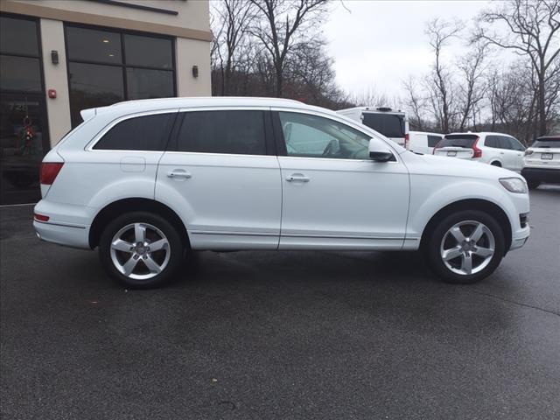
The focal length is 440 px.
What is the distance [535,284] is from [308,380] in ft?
10.0

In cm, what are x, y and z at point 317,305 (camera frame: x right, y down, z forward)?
(34, 87, 398)

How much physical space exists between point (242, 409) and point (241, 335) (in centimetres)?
95

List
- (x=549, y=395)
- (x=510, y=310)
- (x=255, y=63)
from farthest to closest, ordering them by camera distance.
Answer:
(x=255, y=63), (x=510, y=310), (x=549, y=395)

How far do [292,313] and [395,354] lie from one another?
101 cm

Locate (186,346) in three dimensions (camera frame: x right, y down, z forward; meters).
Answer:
(-0.69, 1.00, 3.23)

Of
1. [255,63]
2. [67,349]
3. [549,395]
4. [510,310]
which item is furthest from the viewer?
[255,63]

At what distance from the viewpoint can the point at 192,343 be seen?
3.27 meters

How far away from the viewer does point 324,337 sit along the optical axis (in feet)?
11.0

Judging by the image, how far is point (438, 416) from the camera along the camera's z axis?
239 cm

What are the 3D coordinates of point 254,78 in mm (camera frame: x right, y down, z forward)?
(-1844, -9405, 31250)

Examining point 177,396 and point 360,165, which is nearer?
point 177,396

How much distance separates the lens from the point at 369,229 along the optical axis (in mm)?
4359

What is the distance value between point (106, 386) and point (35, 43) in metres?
10.3

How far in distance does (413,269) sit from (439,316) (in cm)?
138

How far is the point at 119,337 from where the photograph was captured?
337 centimetres

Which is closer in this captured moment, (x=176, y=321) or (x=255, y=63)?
(x=176, y=321)

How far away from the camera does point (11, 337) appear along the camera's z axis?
3377 millimetres

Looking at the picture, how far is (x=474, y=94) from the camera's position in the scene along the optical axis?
143 feet

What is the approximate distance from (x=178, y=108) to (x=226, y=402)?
115 inches

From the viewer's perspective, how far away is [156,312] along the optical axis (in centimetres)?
382

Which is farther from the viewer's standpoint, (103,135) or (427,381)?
(103,135)

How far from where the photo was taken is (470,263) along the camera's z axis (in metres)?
4.45
